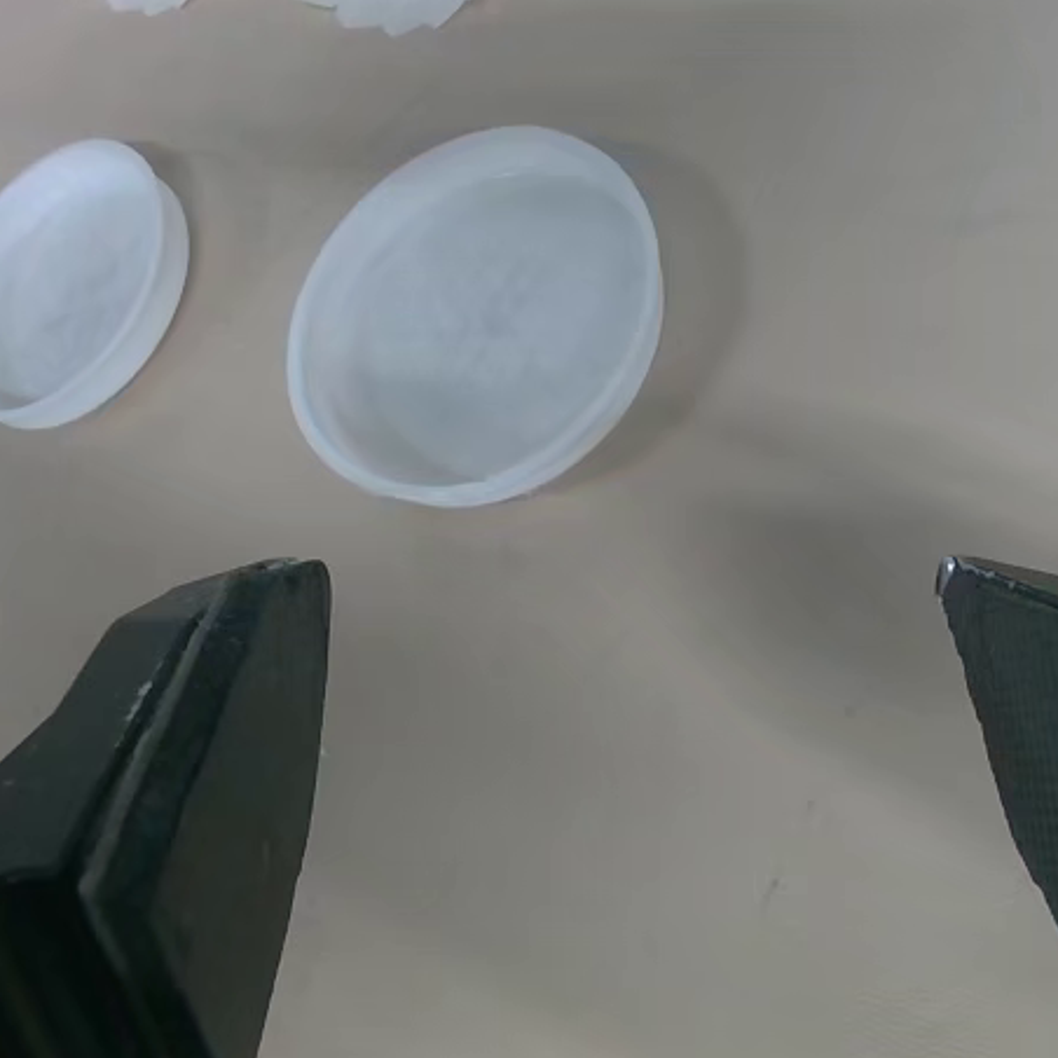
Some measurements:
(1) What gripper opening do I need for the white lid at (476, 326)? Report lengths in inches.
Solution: I'd say 2.5in.
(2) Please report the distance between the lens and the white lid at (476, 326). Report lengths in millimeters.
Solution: I'd estimate 147mm.
